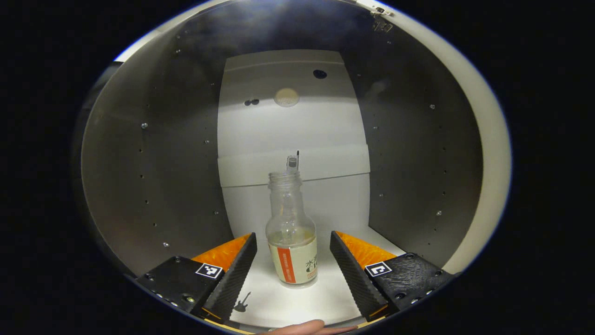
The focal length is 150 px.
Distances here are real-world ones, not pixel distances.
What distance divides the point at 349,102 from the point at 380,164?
0.580 ft

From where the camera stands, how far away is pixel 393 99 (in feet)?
0.594

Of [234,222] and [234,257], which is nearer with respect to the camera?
[234,257]

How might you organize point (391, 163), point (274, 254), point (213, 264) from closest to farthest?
point (213, 264), point (274, 254), point (391, 163)

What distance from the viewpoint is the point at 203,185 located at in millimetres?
220

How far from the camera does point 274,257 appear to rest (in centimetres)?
14.1

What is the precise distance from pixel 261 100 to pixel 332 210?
0.311 metres

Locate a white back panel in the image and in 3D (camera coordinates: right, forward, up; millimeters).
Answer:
(293, 125), at (-7, 293, 101)

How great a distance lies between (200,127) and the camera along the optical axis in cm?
21.4

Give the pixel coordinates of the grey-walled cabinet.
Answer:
(153, 177)

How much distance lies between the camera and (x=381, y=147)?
0.810ft

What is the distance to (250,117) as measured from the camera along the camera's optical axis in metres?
0.289

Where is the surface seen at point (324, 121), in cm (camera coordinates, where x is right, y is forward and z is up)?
(6.0, 29.7, 11.6)

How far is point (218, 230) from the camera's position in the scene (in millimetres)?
235

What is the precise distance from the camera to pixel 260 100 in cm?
29.2

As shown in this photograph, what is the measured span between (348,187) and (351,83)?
0.294m

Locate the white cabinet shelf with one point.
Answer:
[297, 303]

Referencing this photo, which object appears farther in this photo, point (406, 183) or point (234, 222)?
point (234, 222)

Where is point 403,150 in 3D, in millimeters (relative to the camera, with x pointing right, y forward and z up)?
(168, 187, 34)

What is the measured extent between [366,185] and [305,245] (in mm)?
225
